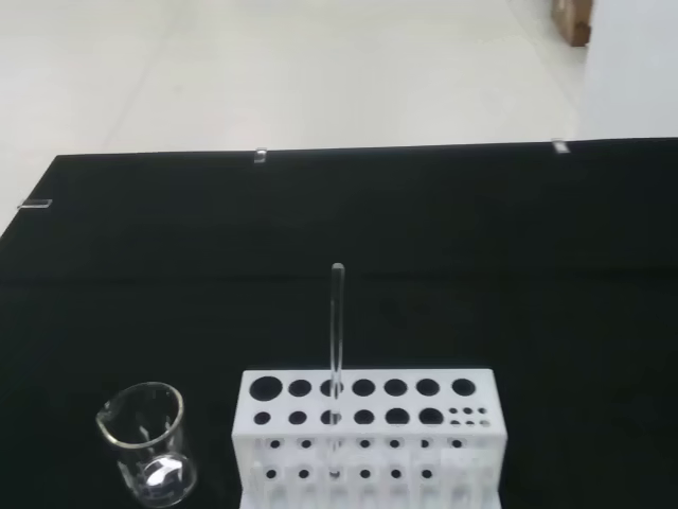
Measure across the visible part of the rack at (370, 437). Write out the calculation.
Actual span ≈ 22.7 cm
Edge pixels: (232, 439), (505, 439)
Apparent span = 505 - 232 = 273 px
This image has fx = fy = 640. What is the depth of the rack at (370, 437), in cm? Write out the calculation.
Depth = focal length · actual span / apparent span = 640 · 22.7 / 273 = 53.2 cm
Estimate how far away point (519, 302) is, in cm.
78.6
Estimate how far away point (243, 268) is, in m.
0.85
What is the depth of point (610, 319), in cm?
76.1
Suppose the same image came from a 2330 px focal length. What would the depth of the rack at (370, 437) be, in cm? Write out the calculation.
Depth = focal length · actual span / apparent span = 2330 · 22.7 / 273 = 193.7 cm
